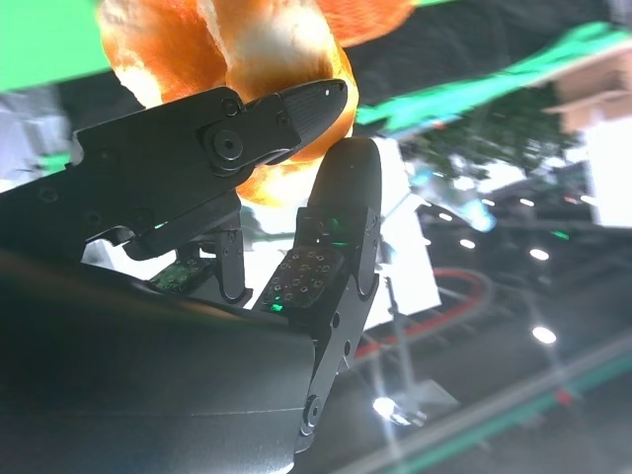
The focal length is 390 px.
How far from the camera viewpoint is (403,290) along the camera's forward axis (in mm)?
1988

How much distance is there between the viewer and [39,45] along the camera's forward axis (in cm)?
40.7

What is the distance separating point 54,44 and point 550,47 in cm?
101.9

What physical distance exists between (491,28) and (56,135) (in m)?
0.98

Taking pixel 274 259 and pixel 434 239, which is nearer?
pixel 274 259

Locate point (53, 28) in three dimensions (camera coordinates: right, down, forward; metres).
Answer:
(-0.272, -0.212, 0.387)

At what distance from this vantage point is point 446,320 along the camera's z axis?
3993 mm

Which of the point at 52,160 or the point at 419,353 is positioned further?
the point at 419,353

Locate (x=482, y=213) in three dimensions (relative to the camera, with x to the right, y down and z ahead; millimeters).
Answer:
(504, -70, 1193)

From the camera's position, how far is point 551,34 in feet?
3.00

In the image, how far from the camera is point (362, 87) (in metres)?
0.91

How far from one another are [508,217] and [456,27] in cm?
498.2

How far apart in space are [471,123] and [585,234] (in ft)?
7.27

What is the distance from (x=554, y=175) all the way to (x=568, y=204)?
44.4cm

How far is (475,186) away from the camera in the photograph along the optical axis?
116.8 centimetres

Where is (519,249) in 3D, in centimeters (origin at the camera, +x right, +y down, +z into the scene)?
(252.9, 16.8, 484.7)

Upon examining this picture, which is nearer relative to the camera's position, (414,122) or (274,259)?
(414,122)

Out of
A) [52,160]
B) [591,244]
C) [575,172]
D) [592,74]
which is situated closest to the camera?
[52,160]

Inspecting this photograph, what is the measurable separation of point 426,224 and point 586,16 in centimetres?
471.8

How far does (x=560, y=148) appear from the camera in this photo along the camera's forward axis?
339.1 cm

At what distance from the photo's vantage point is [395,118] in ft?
3.92

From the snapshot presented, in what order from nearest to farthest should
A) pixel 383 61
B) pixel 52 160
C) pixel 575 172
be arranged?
pixel 52 160 → pixel 383 61 → pixel 575 172

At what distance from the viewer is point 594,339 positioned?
113.49 inches
